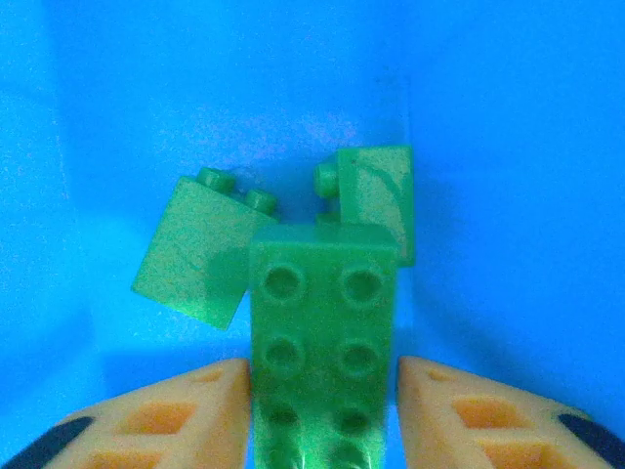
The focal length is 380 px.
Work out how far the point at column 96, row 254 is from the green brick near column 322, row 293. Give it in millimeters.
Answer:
107 mm
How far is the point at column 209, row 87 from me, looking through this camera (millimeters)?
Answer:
138 mm
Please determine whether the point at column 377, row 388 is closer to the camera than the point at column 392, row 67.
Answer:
yes
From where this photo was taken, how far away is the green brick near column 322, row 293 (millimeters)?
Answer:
78 mm
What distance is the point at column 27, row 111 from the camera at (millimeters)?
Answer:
123 mm
